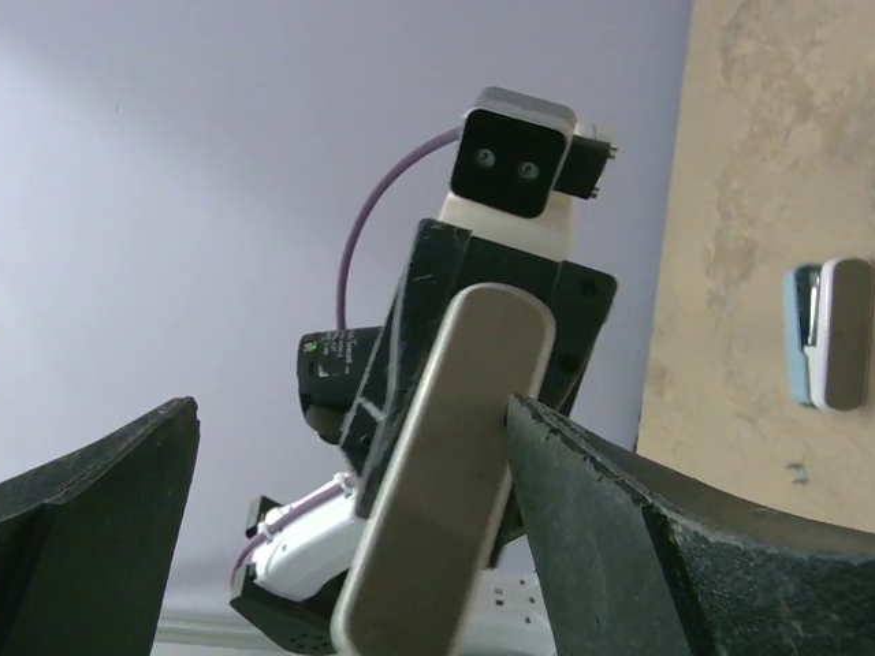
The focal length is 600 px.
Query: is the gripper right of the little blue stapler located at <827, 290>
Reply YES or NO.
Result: NO
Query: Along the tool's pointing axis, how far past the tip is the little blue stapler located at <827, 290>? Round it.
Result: 8 inches
